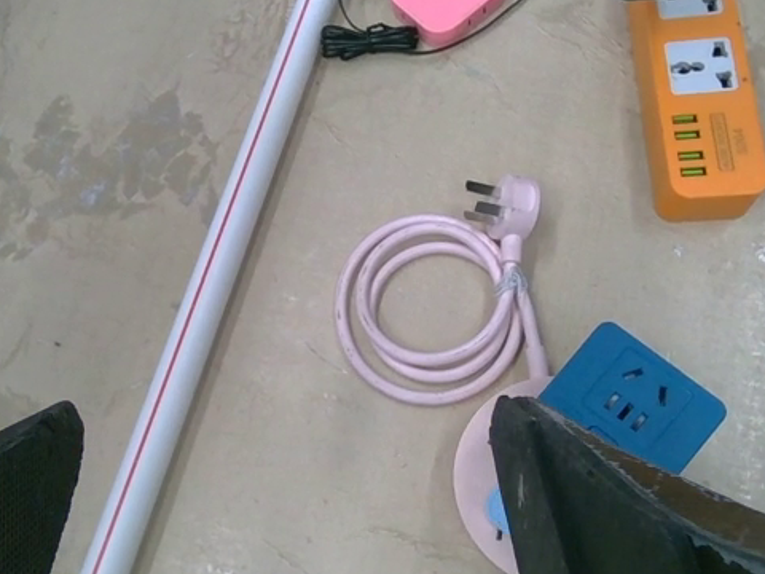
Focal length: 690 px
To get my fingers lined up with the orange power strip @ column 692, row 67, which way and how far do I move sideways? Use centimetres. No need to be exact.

right 21 centimetres

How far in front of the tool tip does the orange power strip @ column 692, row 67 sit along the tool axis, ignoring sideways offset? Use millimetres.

261 millimetres

